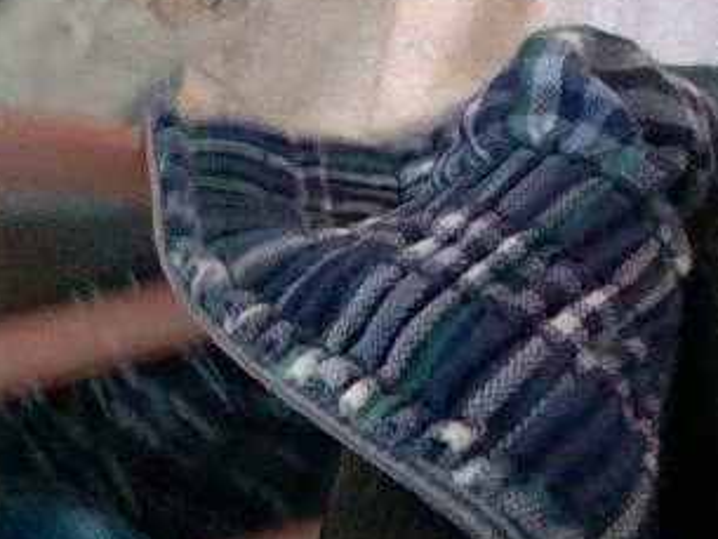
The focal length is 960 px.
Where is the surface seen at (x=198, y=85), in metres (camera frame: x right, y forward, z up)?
(-0.157, 0.973, 0.185)

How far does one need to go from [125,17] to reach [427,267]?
1.02 metres

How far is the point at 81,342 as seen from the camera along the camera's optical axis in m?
0.14

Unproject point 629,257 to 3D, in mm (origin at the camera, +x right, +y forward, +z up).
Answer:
(19, 67, 1)

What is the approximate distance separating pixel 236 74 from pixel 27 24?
0.23 metres

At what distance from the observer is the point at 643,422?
6.1 cm

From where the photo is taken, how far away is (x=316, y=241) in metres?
0.07

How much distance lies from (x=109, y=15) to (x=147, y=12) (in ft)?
0.13

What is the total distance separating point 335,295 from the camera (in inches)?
2.70

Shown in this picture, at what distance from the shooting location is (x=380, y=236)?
70 millimetres

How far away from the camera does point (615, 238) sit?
6.7 centimetres

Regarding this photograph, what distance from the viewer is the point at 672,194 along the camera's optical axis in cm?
7.2

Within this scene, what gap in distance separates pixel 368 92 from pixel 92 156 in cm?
83.0

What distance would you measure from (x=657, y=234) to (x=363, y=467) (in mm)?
27

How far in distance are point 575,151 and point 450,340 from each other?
0.063 ft

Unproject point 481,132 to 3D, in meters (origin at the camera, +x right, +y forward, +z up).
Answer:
(0.010, 0.077, 0.011)

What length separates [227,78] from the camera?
0.97m

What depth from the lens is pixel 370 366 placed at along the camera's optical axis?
0.06m
